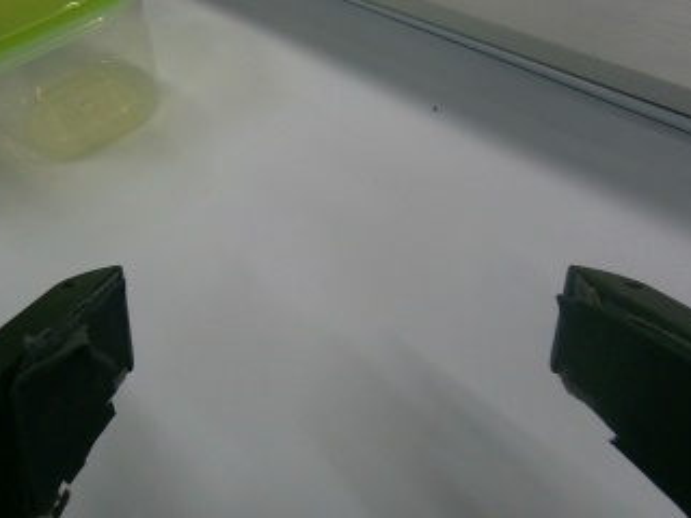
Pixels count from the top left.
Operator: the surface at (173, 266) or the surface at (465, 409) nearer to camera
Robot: surface at (465, 409)
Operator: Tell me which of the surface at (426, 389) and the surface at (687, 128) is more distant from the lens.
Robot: surface at (687, 128)
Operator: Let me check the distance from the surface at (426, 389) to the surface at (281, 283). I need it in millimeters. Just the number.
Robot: 59
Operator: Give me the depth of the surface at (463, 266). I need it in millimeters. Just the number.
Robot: 161
